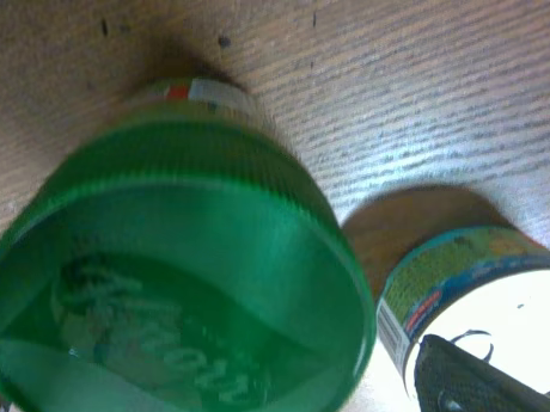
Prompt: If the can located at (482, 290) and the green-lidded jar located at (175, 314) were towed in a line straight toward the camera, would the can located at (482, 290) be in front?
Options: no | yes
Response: no

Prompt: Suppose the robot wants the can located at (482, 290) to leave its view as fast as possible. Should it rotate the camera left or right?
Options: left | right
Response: left

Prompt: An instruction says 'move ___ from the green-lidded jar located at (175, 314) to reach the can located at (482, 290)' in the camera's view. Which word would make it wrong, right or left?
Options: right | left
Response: left

